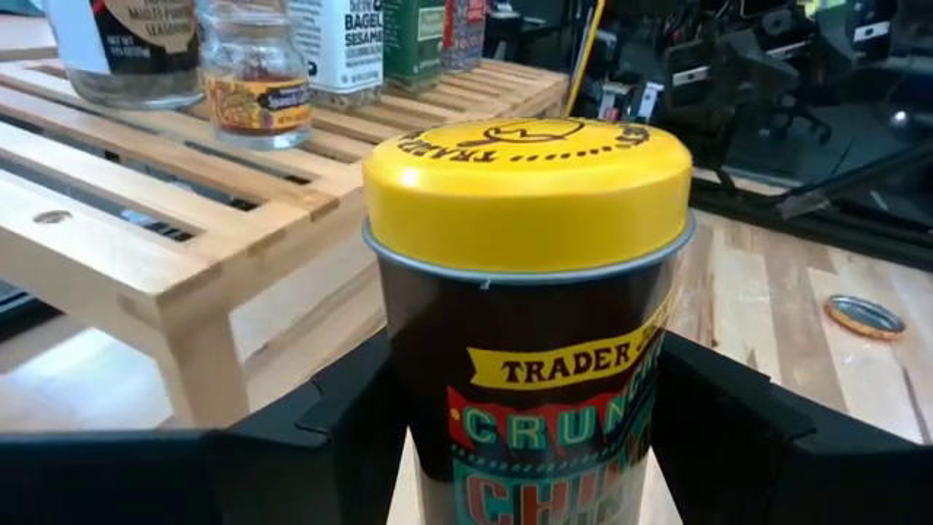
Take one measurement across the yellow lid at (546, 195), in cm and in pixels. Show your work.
Physical span ≈ 4.6 cm
Endpoints: (366, 195), (687, 195)
Span in pixels = 687 − 366 = 321 px
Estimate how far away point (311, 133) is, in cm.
22.6
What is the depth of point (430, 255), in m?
0.06
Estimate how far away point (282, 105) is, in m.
0.20
